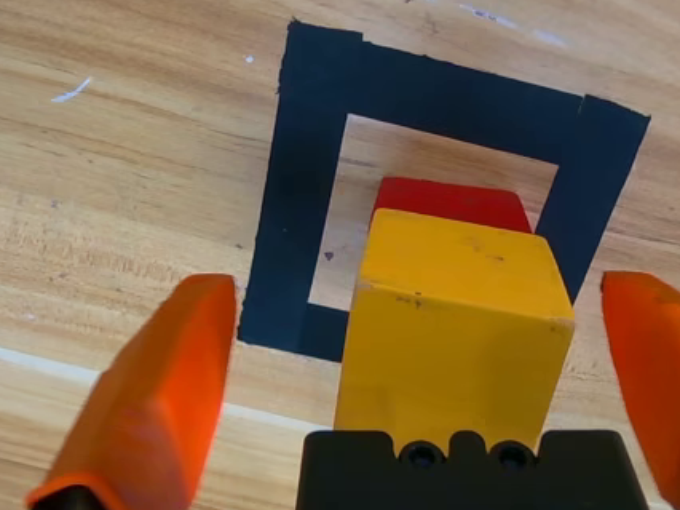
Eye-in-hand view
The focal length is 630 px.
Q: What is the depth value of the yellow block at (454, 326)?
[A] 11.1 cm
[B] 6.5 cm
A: A
